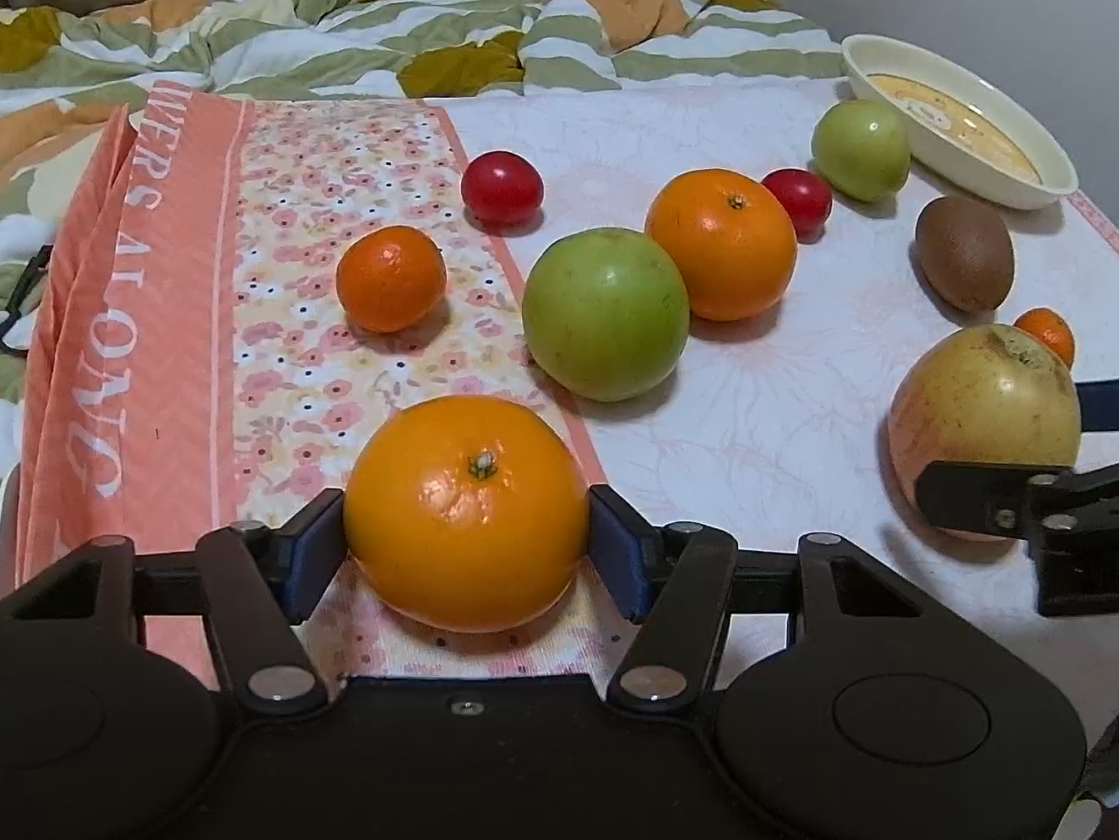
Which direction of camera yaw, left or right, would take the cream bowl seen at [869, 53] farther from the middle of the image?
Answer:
left
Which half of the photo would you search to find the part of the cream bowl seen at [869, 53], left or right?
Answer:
right
